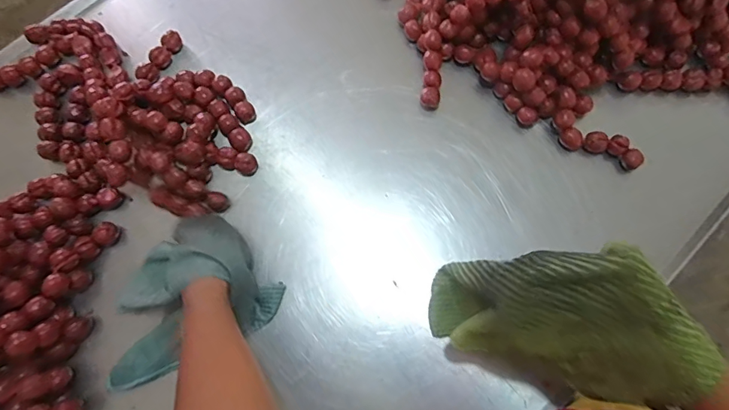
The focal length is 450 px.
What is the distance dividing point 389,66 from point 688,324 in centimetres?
59.3

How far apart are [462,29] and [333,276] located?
0.463 metres

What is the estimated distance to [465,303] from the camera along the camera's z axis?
62.1 centimetres

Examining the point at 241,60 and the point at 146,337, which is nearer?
the point at 146,337

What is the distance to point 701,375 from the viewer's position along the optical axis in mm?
391

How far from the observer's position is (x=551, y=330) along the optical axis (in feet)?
1.499

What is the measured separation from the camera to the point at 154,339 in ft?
2.162

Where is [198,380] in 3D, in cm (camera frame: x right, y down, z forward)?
(-16.5, 17.4, 45.6)

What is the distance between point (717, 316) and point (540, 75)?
1.247 metres

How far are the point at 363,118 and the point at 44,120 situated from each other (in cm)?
52.7

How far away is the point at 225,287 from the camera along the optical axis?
56.5cm

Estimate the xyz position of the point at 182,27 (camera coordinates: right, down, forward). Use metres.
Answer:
(-0.331, -0.325, 0.823)

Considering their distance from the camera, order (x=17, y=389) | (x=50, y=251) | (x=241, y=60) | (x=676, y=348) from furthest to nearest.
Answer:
1. (x=241, y=60)
2. (x=50, y=251)
3. (x=17, y=389)
4. (x=676, y=348)

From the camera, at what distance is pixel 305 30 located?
0.802m

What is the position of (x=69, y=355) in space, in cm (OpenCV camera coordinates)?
(-43.1, 22.0, 67.8)

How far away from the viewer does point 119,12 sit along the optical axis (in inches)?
32.70

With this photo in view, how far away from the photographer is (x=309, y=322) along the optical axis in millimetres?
679

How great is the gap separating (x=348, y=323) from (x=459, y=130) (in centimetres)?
37.1

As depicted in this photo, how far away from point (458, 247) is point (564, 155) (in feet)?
0.787

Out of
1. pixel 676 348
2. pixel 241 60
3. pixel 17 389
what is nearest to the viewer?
pixel 676 348

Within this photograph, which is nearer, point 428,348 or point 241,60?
point 428,348

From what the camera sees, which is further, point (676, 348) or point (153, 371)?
point (153, 371)

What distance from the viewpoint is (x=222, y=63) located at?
0.809 metres
